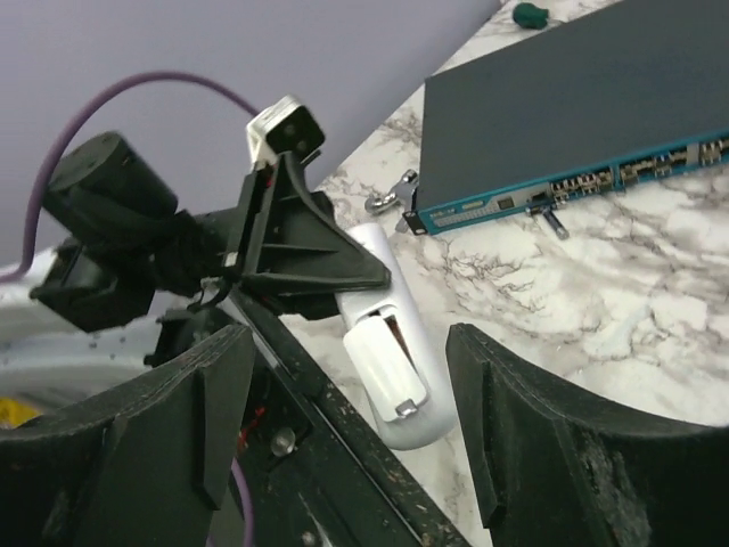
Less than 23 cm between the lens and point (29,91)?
no
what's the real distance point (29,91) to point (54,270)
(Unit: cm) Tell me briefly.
The distance is about 31.5 cm.
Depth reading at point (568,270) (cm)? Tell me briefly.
About 44.1 cm.
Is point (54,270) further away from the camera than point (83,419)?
yes
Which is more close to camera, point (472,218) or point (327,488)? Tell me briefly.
The nearer one is point (327,488).
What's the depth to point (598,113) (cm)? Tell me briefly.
48.4 cm.
